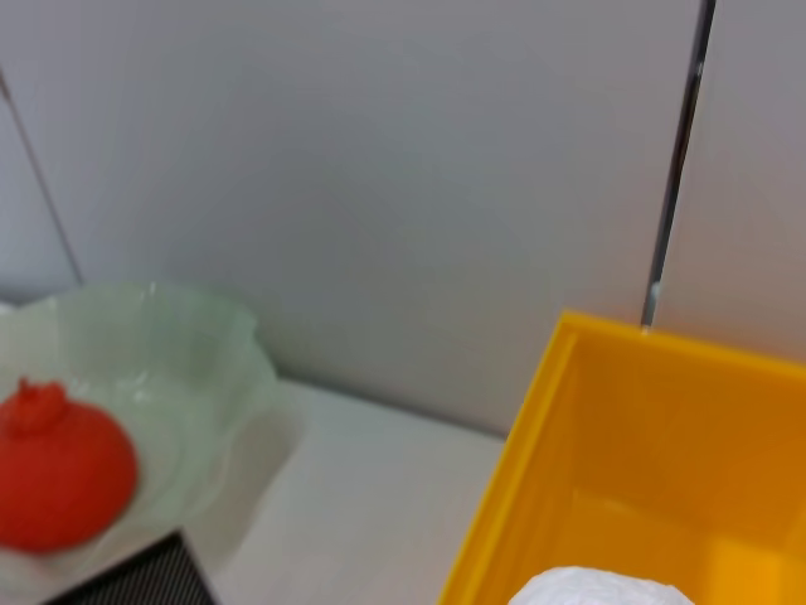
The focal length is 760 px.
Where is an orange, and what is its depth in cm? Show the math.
Position in the image: (57, 466)
Opposite edges: (68, 396), (68, 548)
Span in the image = 548 - 396 = 152 px
Actual span ≈ 8.0 cm
Depth = focal length * actual span / span in the image = 760 * 8.0 / 152 = 40.0 cm
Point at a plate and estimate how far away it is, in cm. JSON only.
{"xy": [188, 364], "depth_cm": 49.7}
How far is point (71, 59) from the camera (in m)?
0.437
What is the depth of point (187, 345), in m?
0.495
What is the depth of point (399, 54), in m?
0.360
